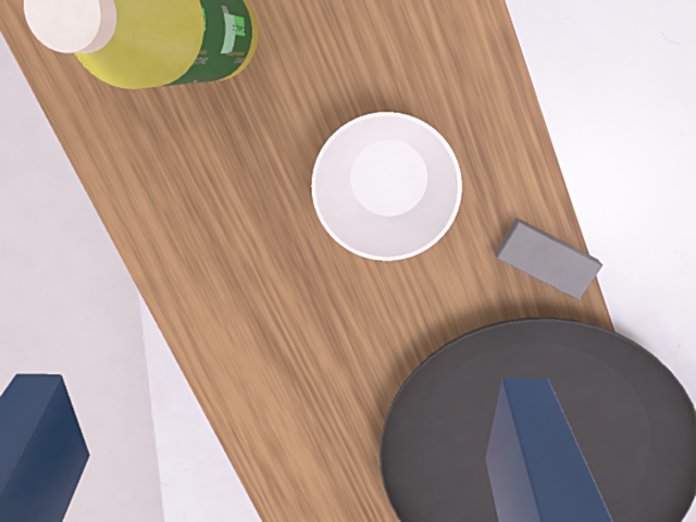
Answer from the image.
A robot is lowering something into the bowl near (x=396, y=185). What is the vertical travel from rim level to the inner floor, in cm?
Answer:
3.5
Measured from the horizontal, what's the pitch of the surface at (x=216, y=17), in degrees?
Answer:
90
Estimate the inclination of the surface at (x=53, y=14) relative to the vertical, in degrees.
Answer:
90
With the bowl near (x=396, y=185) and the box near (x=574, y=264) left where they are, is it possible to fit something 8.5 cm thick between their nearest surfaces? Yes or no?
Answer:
no
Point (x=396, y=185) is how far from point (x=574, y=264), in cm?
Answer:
12.6
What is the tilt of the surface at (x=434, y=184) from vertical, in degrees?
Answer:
28
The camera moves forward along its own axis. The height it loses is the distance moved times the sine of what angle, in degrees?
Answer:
71
